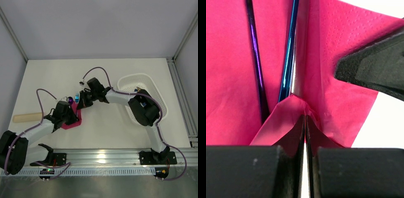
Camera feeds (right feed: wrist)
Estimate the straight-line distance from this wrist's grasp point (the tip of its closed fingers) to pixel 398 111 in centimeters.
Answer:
17.6

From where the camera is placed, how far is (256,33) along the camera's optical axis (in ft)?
0.392

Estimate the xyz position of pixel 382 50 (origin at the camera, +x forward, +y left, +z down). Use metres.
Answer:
(0.077, -0.037, -0.023)

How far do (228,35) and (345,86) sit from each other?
8.8 cm

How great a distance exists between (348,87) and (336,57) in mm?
24

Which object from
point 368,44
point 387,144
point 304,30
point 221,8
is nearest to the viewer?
point 368,44

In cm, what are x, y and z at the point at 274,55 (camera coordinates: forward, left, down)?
(13.1, 2.5, -3.5)

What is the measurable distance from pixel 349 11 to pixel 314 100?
0.077 m

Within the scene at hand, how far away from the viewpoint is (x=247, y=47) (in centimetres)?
12.0

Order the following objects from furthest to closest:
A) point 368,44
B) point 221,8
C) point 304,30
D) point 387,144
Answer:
1. point 387,144
2. point 304,30
3. point 221,8
4. point 368,44

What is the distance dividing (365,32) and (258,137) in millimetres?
113

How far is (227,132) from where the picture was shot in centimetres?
13.2

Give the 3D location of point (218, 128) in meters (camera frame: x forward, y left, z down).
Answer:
(0.128, 0.068, 0.024)

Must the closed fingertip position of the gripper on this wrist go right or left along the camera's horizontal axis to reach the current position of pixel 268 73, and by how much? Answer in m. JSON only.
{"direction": "left", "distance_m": 0.030}

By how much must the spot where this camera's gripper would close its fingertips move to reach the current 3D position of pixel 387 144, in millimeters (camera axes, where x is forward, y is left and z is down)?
(114, -138, 56)

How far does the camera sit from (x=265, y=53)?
127 millimetres

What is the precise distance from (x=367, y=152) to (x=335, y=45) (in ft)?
0.240

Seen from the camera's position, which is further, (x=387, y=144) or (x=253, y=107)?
(x=387, y=144)

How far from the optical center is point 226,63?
11.7 cm

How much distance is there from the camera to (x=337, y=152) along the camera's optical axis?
0.034 metres

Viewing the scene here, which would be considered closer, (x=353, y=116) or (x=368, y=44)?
(x=368, y=44)

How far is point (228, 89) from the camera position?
0.123 m

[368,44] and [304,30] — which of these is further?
[304,30]

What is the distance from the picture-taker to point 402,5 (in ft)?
0.600

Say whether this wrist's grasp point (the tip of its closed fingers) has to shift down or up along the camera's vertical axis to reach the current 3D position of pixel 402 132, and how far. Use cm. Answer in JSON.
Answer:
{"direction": "down", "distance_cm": 4.0}

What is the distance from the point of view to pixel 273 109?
13.9 centimetres
